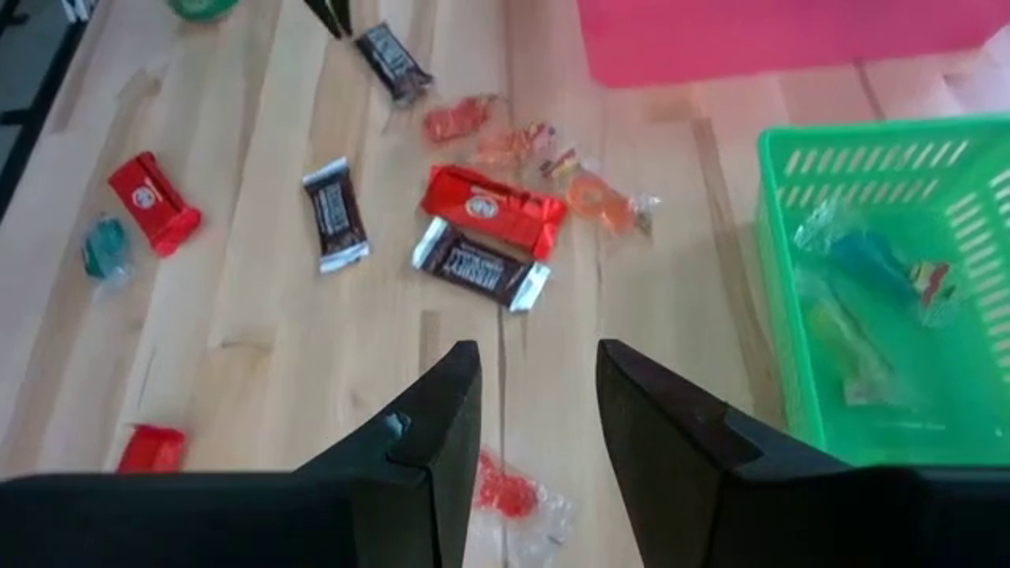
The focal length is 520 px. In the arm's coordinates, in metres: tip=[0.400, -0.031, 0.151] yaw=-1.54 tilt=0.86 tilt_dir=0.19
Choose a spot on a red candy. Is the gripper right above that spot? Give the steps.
Red candy: at (485, 205)
Where the gripper would land: (584, 469)
Offset right in the image: about -0.046 m
Offset up in the image: about 0.139 m
Image right, in the arm's axes = (cos(yaw), sin(yaw)) = (cos(-1.54), sin(-1.54)) = (0.031, -1.000)
Image up, in the arm's axes = (-sin(yaw), cos(yaw)) = (1.000, 0.031)
Move = offset right * image right + offset up * image up = -0.046 * (0.031, -1.000) + 0.139 * (1.000, 0.031) = (0.138, 0.050) m
Goal = tip + move = (0.400, -0.031) + (0.138, 0.050) = (0.538, 0.019) m
Distance to move = sqrt(0.138^2 + 0.050^2) = 0.147 m
Lined up (within 0.02 m)? 0.147 >= 0.02, so no
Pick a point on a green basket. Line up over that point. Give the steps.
Green basket: at (917, 174)
Where the gripper would land: (584, 469)
Offset right in the image: about 0.168 m
Offset up in the image: about 0.125 m
Image right, in the arm's axes = (cos(yaw), sin(yaw)) = (cos(-1.54), sin(-1.54)) = (0.031, -1.000)
Image up, in the arm's axes = (-sin(yaw), cos(yaw)) = (1.000, 0.031)
Move = offset right * image right + offset up * image up = 0.168 * (0.031, -1.000) + 0.125 * (1.000, 0.031) = (0.130, -0.164) m
Goal = tip + move = (0.400, -0.031) + (0.130, -0.164) = (0.530, -0.195) m
Distance to move = sqrt(0.130^2 + (-0.164)^2) = 0.209 m
Lined up before the move (within 0.02 m)? 0.209 >= 0.02, so no
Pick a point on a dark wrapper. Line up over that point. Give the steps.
Dark wrapper: at (327, 183)
Where the gripper would land: (584, 469)
Offset right in the image: about -0.151 m
Offset up in the image: about 0.174 m
Image right, in the arm's axes = (cos(yaw), sin(yaw)) = (cos(-1.54), sin(-1.54)) = (0.031, -1.000)
Image up, in the arm's axes = (-sin(yaw), cos(yaw)) = (1.000, 0.031)
Move = offset right * image right + offset up * image up = -0.151 * (0.031, -1.000) + 0.174 * (1.000, 0.031) = (0.169, 0.156) m
Goal = tip + move = (0.400, -0.031) + (0.169, 0.156) = (0.569, 0.125) m
Distance to move = sqrt(0.169^2 + 0.156^2) = 0.230 m
Lined up before the move (within 0.02 m)? 0.230 >= 0.02, so no
